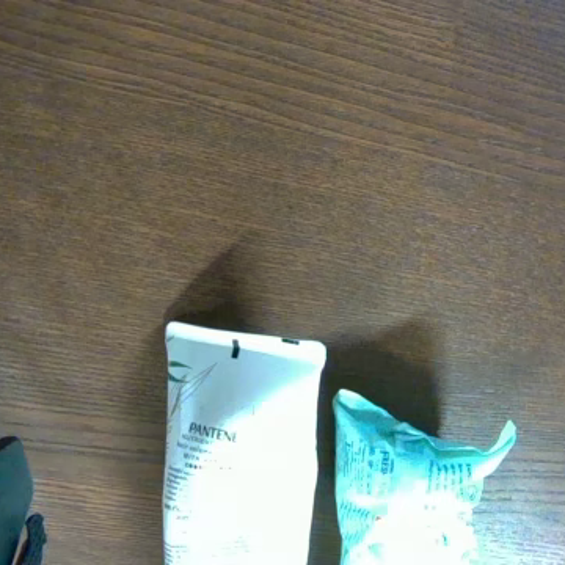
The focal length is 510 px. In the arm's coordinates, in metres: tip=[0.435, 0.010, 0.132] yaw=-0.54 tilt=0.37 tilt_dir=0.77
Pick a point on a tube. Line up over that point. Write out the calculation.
Tube: pixel (244, 375)
Where the gripper would land: (258, 341)
Gap right in the picture ≈ -0.005 m
Gap up in the picture ≈ -0.013 m
Picture right, in the arm's axes = (cos(yaw), sin(yaw)) = (cos(-0.54), sin(-0.54)) = (0.858, -0.514)
Picture up, in the arm's axes = (-sin(yaw), cos(yaw)) = (0.514, 0.858)
Move = gap right · picture right + gap up · picture up = -0.005 · (0.858, -0.514) + (-0.013) · (0.514, 0.858) = (-0.011, -0.009) m
Goal = tip + move = (0.435, 0.010) + (-0.011, -0.009) = (0.424, 0.001) m
Distance to move = √((-0.011)² + (-0.009)²) = 0.014 m
Lined up to begin with (within 0.02 m)? 0.014 < 0.02, so yes
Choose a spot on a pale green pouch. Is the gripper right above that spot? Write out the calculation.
Pale green pouch: pixel (410, 476)
Where the gripper would land: (258, 341)
Gap right in the picture ≈ 0.061 m
Gap up in the picture ≈ -0.052 m
Picture right, in the arm's axes = (cos(yaw), sin(yaw)) = (cos(-0.54), sin(-0.54)) = (0.858, -0.514)
Picture up, in the arm's axes = (-sin(yaw), cos(yaw)) = (0.514, 0.858)
Move = gap right · picture right + gap up · picture up = 0.061 · (0.858, -0.514) + (-0.052) · (0.514, 0.858) = (0.026, -0.076) m
Goal = tip + move = (0.435, 0.010) + (0.026, -0.076) = (0.461, -0.066) m
Distance to move = √(0.026² + (-0.076)²) = 0.080 m
Lined up (within 0.02 m)? 0.080 ≥ 0.02, so no
